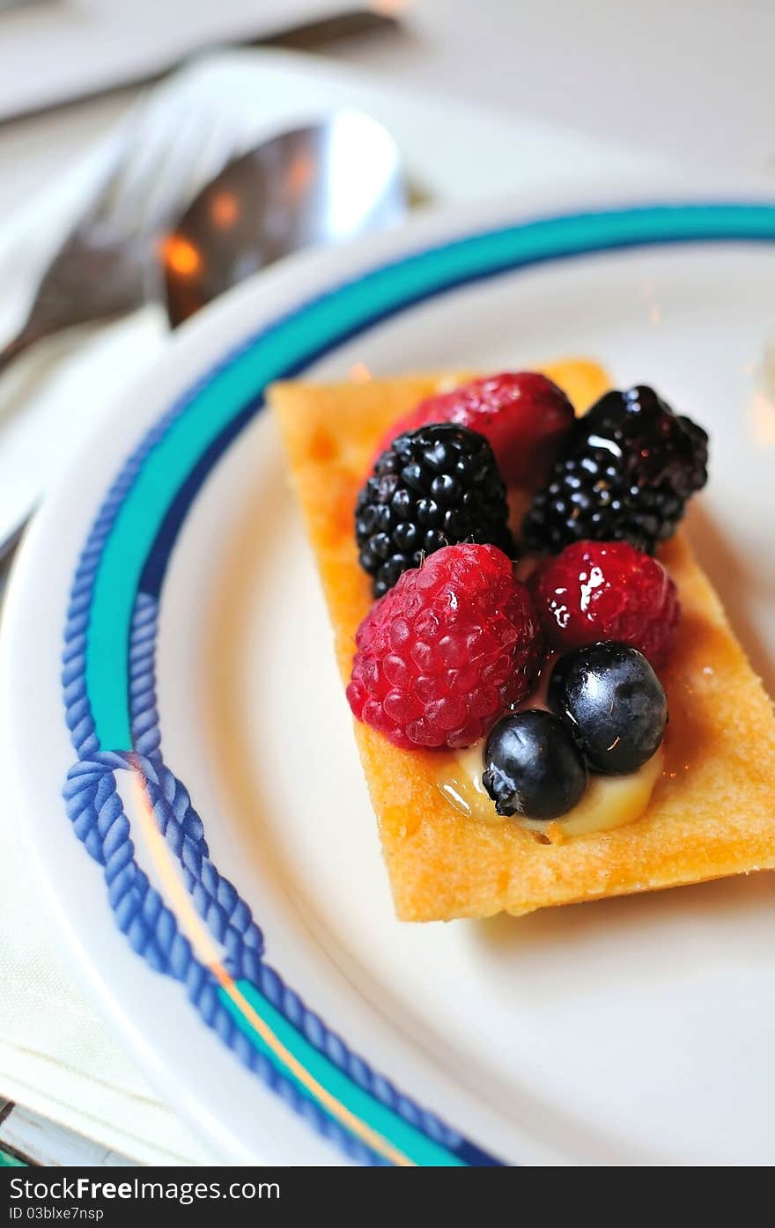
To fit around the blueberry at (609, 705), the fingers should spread 0.5 inches.
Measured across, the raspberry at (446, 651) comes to 0.7 inches.
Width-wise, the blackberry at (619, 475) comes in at 0.7 inches.
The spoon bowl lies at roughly 11.2 inches from the camera.
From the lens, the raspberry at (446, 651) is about 6.9 inches away.
